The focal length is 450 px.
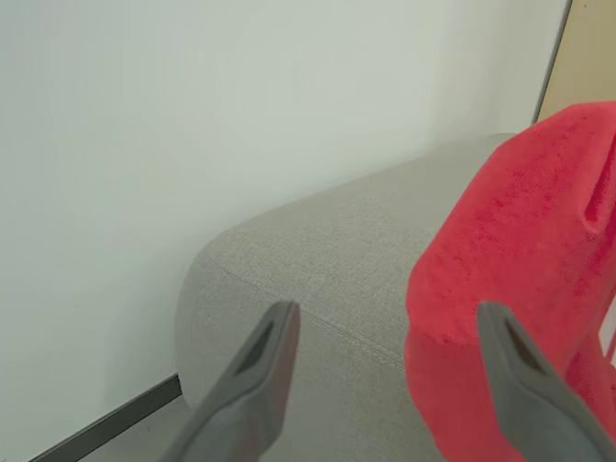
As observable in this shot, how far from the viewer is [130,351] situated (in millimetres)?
667

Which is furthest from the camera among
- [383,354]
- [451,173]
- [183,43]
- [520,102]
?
[520,102]

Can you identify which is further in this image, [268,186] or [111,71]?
[268,186]

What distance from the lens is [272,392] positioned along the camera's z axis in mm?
89

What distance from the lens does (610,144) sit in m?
0.19

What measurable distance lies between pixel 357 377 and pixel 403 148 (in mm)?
716

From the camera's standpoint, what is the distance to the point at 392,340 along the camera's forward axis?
0.39 metres

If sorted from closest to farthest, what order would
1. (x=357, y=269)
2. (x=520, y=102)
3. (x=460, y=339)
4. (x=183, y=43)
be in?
(x=460, y=339) → (x=357, y=269) → (x=183, y=43) → (x=520, y=102)

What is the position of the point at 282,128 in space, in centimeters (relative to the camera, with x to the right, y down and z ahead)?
(-3.6, -15.5, 71.2)

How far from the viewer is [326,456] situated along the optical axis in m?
0.42

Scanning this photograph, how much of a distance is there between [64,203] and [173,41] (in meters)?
0.21

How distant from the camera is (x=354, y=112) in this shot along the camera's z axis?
0.82 metres

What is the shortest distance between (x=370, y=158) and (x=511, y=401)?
2.855 feet

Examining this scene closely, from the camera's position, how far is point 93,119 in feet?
1.69

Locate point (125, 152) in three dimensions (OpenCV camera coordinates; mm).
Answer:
(-203, -87, 554)

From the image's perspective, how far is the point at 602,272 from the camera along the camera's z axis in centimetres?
17.5

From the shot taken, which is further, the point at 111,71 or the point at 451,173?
the point at 451,173

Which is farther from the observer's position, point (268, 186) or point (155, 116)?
point (268, 186)

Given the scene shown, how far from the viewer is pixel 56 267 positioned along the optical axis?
54.8 centimetres

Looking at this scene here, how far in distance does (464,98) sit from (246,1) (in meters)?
0.70

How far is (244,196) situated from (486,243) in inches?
21.39

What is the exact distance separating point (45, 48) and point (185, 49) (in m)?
0.14

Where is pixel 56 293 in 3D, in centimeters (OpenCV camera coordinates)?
(-28.1, 7.3, 55.8)
